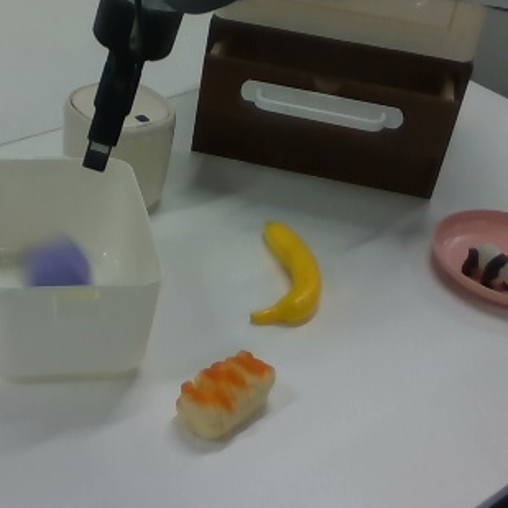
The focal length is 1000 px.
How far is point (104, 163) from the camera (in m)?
0.92
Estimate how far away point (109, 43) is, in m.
0.87
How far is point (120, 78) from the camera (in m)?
0.88
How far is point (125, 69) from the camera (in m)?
0.88
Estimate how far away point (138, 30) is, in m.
0.86
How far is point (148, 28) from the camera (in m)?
0.85
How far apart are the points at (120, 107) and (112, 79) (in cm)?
3.2
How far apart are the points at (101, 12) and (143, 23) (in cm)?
4.3
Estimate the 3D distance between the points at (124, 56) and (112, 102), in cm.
4.3
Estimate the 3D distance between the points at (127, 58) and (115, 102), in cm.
4.2
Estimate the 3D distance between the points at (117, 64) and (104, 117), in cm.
4.8
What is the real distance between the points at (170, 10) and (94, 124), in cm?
11.8
